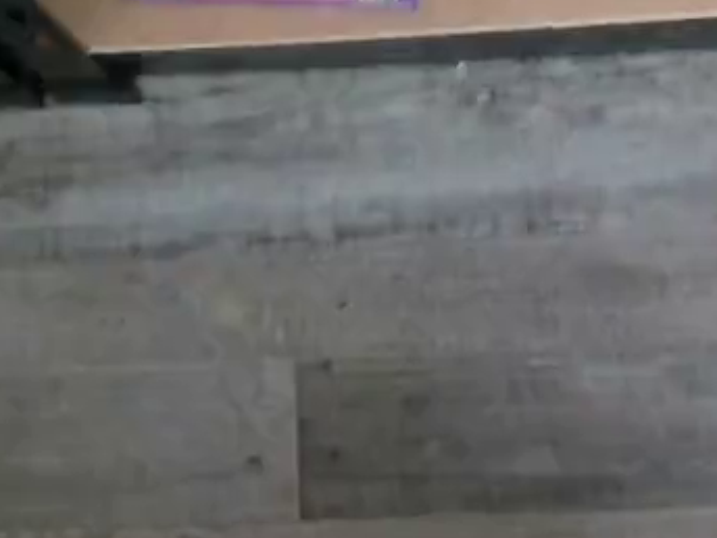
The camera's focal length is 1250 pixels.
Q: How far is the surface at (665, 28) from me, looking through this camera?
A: I'd say 24.2 inches.
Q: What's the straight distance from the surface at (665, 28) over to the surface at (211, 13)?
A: They're about 8.5 inches apart.
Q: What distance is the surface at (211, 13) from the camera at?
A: Roughly 24.1 inches.
